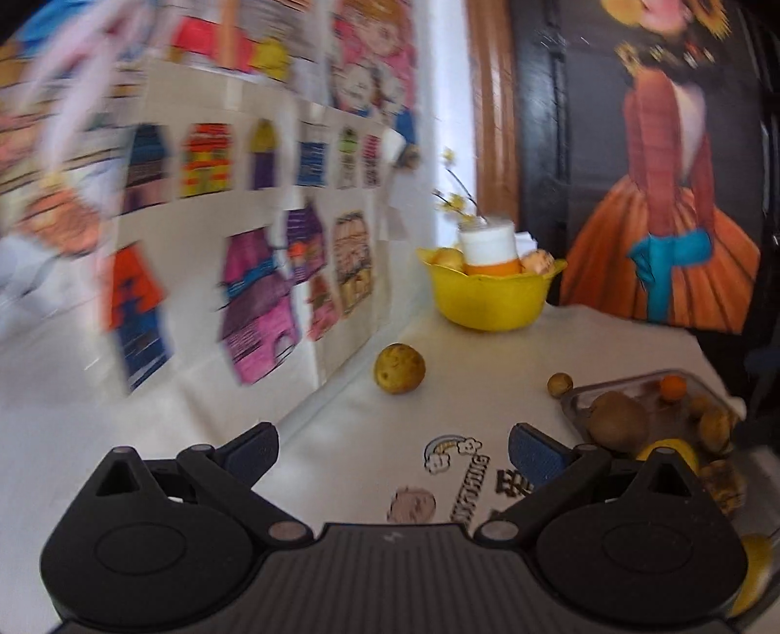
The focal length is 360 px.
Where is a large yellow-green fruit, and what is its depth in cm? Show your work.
Location: (399, 366)
Endpoints: (383, 390), (414, 349)
Span in the image = √((414 - 383)² + (390 - 349)²) = 51 px
True span ≈ 5.1 cm
Depth = focal length × true span / span in the image = 360 × 5.1 / 51 = 36.0 cm
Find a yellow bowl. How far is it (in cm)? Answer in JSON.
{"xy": [480, 302], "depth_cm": 46.8}
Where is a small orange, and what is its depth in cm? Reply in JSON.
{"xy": [672, 386], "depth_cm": 30.8}
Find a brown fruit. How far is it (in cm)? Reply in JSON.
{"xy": [618, 423], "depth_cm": 25.1}
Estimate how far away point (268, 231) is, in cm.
25.1
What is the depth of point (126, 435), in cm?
16.3
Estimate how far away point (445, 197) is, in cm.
53.3
